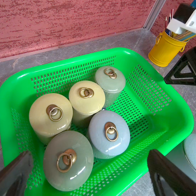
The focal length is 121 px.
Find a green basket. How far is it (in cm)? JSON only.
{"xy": [180, 114], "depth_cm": 28.1}
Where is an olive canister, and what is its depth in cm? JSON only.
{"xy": [68, 161], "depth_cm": 18.3}
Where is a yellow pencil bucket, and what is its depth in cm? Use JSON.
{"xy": [164, 51], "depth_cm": 47.2}
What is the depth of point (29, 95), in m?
0.286
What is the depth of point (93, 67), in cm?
35.3
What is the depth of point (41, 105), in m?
0.227
